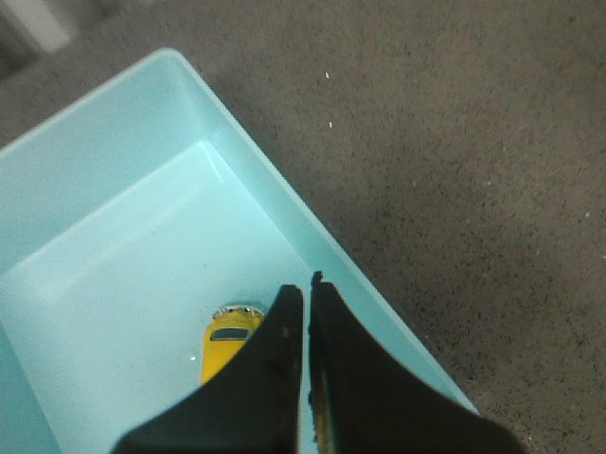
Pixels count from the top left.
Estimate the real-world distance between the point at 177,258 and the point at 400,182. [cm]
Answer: 19.6 cm.
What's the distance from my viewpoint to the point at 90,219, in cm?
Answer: 39.6 cm.
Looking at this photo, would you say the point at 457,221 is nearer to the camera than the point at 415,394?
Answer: No.
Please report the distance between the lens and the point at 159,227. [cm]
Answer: 38.9 cm.
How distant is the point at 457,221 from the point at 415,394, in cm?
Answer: 33.3 cm.
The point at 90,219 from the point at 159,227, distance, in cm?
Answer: 6.0 cm.
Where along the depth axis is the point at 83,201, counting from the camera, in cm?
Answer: 38.0 cm.
